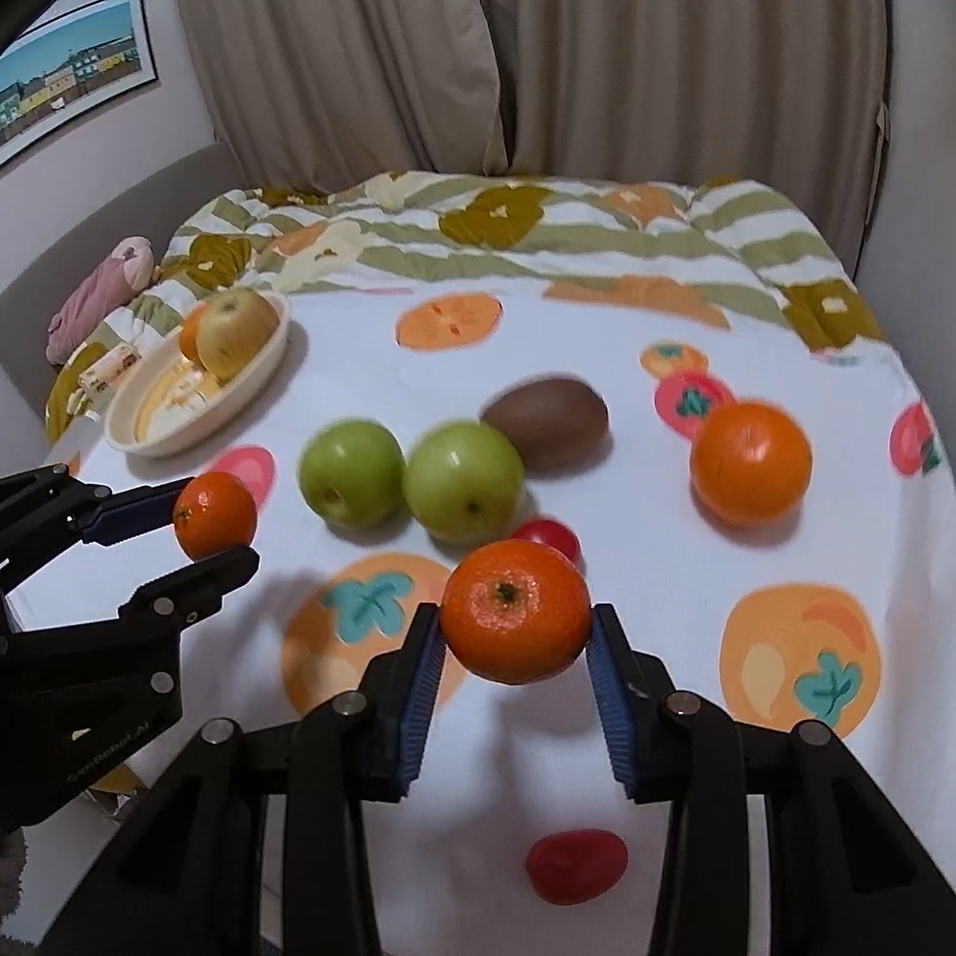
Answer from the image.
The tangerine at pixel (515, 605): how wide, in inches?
roughly 1.5 inches
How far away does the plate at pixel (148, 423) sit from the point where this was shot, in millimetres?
roughly 301 millimetres
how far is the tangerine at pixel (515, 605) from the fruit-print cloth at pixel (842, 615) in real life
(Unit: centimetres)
roughly 17.6 centimetres
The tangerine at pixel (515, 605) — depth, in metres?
roughly 0.102 metres
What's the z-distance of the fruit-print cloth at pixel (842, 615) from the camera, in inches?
roughly 6.7 inches
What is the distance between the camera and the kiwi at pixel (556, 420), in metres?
roughly 0.216 metres
